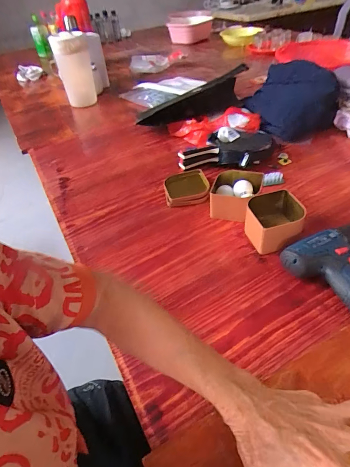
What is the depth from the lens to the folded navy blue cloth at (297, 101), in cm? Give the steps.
Opposite edges: (242, 101), (338, 101)
True size across the view ≈ 28.1 cm
Apparent size = 338 - 242 = 96 px
Focal length ≈ 320 px
Depth = focal length · true size / apparent size = 320 · 28.1 / 96 = 93.7 cm
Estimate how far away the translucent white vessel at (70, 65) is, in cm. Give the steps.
Opposite edges: (65, 31), (87, 107)
True size across the view ≈ 29.2 cm
Apparent size = √((87 - 65)² + (107 - 31)²) = 79 px
Depth = focal length · true size / apparent size = 320 · 29.2 / 79 = 118.3 cm
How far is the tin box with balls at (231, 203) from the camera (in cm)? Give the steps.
Opposite edges: (209, 191), (261, 191)
True size across the view ≈ 10.9 cm
Apparent size = 261 - 209 = 52 px
Depth = focal length · true size / apparent size = 320 · 10.9 / 52 = 67.1 cm
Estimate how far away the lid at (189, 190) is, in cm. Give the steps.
Opposite edges: (165, 193), (209, 184)
True size across the view ≈ 10.7 cm
Apparent size = √((209 - 165)² + (193 - 184)²) = 45 px
Depth = focal length · true size / apparent size = 320 · 10.7 / 45 = 76.1 cm
